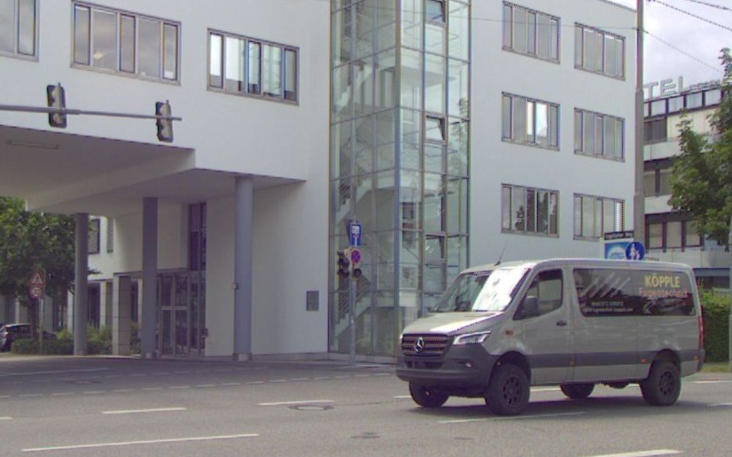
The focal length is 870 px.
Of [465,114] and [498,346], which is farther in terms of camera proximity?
[465,114]

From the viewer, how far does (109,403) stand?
1257 centimetres

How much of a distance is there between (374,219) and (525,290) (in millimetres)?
13852

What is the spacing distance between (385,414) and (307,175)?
19.4 m

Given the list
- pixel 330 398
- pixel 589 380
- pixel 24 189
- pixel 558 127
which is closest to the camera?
pixel 330 398

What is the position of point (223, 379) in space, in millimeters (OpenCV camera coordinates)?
(-2879, 2936, 17354)

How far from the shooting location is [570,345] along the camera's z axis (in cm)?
1498

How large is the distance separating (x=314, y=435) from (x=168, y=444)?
1721mm

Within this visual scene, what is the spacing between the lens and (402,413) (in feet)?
40.3

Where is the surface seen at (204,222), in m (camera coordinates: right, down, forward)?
(-6.67, -0.28, 35.56)

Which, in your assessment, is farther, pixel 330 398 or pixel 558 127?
pixel 558 127

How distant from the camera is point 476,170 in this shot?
37121 millimetres

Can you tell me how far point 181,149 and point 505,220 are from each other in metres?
15.4

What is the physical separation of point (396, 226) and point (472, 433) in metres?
19.9

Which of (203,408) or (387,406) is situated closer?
(203,408)

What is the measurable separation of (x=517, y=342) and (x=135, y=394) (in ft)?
20.6

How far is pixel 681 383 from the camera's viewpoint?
1671 centimetres

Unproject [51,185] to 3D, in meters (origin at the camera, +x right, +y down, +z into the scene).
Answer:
(-13.44, -1.88, 36.07)

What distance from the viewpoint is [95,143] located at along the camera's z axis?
2841 cm

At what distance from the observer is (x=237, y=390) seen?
15.2 meters

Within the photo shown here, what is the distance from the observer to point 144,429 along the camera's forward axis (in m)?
9.91

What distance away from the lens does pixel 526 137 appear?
3947 cm

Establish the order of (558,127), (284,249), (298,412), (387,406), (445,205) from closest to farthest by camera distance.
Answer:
(298,412)
(387,406)
(284,249)
(445,205)
(558,127)
